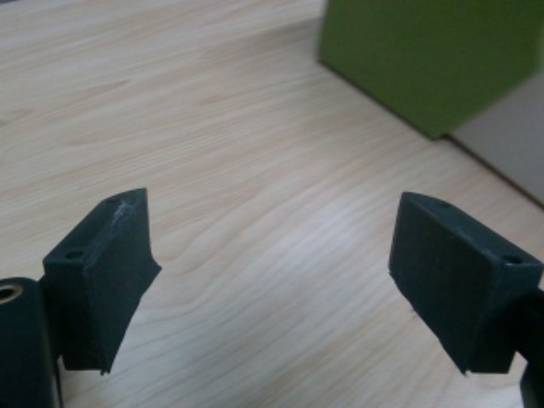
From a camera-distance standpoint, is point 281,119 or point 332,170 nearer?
point 332,170

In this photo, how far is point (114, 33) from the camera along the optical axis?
0.318 m

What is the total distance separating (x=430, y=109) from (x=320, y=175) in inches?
3.28

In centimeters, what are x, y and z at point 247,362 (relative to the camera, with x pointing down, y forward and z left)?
(6.5, 15.1, 1.0)

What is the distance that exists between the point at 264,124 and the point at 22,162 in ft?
0.503

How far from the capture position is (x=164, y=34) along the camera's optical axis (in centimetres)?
32.0

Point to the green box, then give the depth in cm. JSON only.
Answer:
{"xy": [441, 51], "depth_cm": 21.7}

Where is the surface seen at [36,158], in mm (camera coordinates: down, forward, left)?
(-28, 213, 145)

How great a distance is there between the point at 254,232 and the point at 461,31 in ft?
0.500

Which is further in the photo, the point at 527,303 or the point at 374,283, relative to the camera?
the point at 374,283

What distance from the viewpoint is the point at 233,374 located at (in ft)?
0.483

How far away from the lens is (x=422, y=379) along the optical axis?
15.4cm

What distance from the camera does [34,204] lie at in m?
0.191

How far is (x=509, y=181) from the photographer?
0.759ft

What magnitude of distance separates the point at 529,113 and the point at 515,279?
16.7 cm

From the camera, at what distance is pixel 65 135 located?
228 mm

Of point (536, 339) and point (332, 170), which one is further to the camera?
point (332, 170)

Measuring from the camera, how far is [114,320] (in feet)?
0.245
